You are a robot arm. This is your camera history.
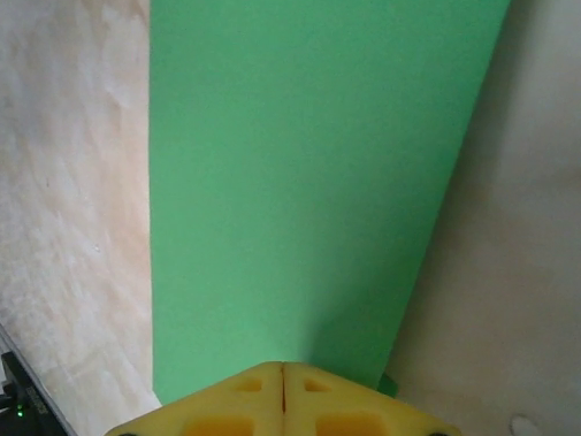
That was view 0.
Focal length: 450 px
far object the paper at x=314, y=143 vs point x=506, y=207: the paper at x=314, y=143
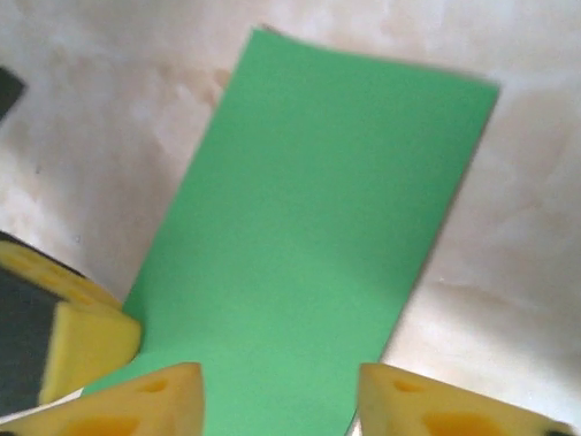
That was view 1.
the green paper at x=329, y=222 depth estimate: 6.5 inches
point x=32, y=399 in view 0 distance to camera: 15.3 inches
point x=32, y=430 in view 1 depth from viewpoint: 2.5 inches
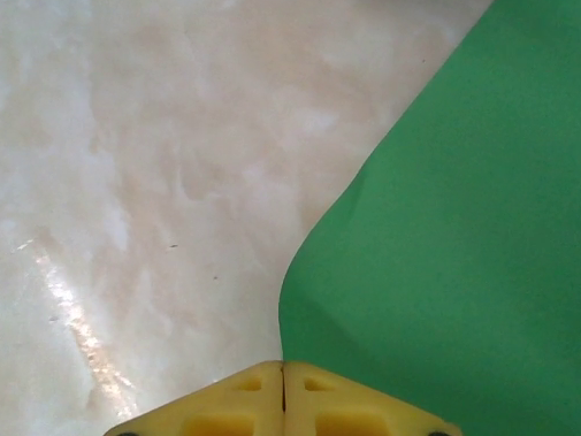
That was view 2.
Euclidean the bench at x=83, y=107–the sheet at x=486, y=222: 5.3 inches
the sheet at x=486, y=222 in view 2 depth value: 5.3 inches
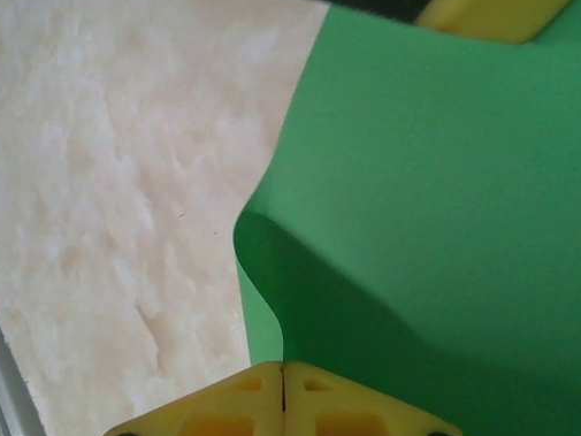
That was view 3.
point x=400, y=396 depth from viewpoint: 3.7 inches
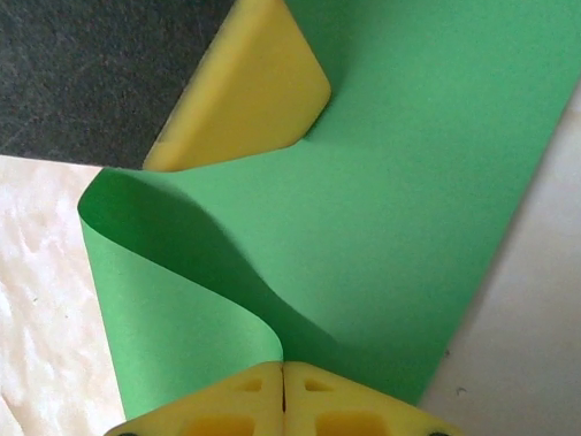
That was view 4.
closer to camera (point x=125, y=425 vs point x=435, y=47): point x=125, y=425
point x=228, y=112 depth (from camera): 2.9 inches
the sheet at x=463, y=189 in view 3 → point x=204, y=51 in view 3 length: 3.9 inches
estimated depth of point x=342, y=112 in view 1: 6.5 inches
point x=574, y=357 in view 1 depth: 4.9 inches
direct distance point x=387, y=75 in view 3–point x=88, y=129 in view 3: 5.3 inches
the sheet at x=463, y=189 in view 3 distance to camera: 3.6 inches
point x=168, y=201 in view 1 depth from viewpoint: 8.1 inches
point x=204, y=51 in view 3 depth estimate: 5.9 inches
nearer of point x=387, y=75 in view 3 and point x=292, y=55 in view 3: point x=387, y=75 in view 3
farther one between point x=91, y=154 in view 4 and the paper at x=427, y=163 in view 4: the paper at x=427, y=163 in view 4
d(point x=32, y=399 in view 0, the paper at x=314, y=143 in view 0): 16.3 inches
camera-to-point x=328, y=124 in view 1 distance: 6.6 inches
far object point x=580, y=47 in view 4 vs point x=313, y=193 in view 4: point x=313, y=193 in view 4
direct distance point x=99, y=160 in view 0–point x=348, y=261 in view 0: 4.9 inches
